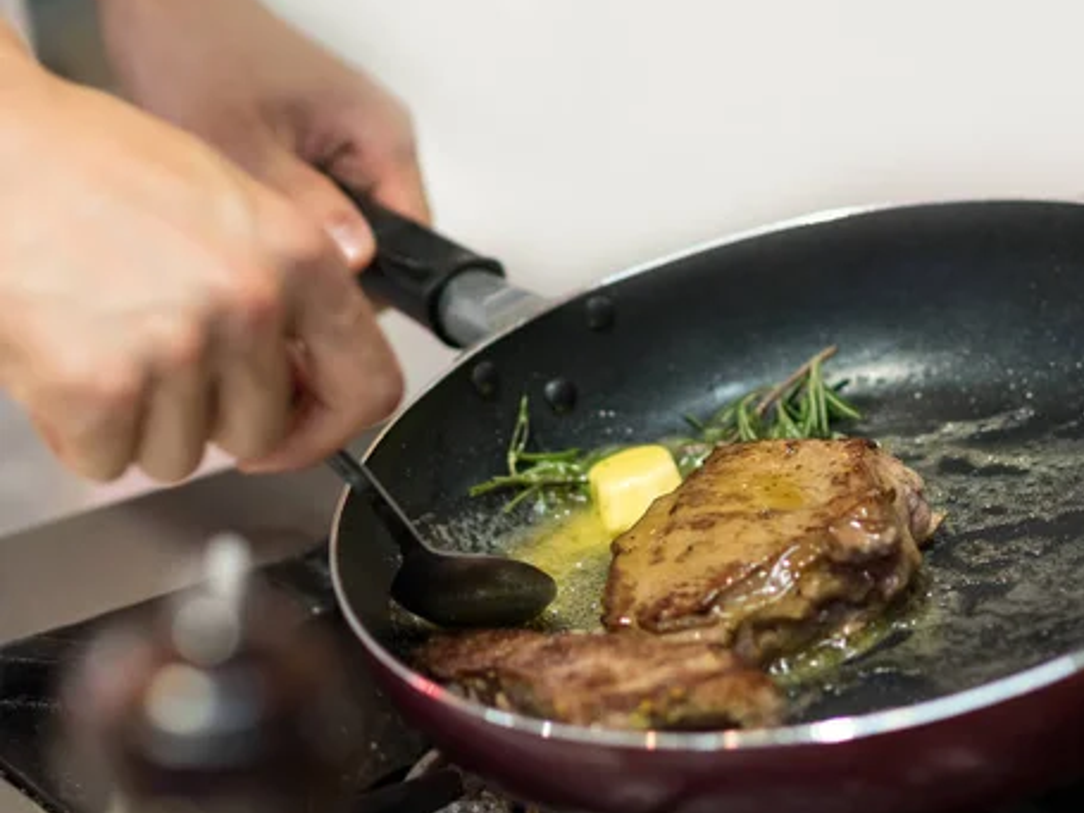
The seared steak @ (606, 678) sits 62.6 cm from the camera.
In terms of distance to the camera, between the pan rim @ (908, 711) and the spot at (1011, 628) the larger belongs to the spot at (1011, 628).
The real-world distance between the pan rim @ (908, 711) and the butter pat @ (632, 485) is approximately 19.0 cm.
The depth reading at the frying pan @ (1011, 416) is 76.9 cm.
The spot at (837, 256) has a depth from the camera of 82.0 cm.
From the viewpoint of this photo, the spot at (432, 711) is 61.2 cm away.
